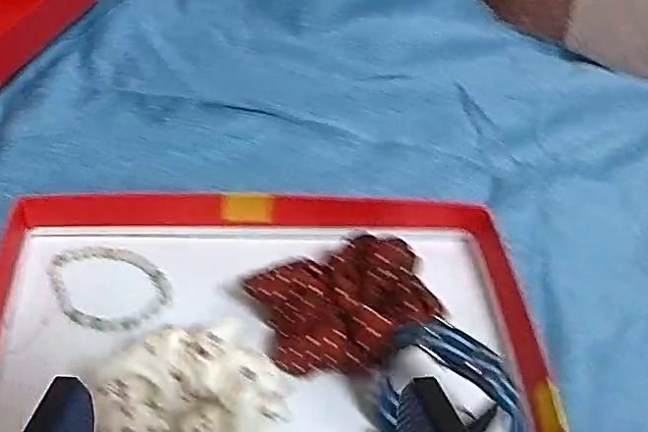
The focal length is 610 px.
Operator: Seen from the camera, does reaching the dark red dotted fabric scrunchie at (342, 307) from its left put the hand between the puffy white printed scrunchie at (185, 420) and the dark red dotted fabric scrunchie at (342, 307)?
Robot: yes
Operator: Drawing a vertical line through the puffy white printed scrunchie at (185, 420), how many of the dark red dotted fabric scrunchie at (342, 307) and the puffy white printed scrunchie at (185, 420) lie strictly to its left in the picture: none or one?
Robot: none
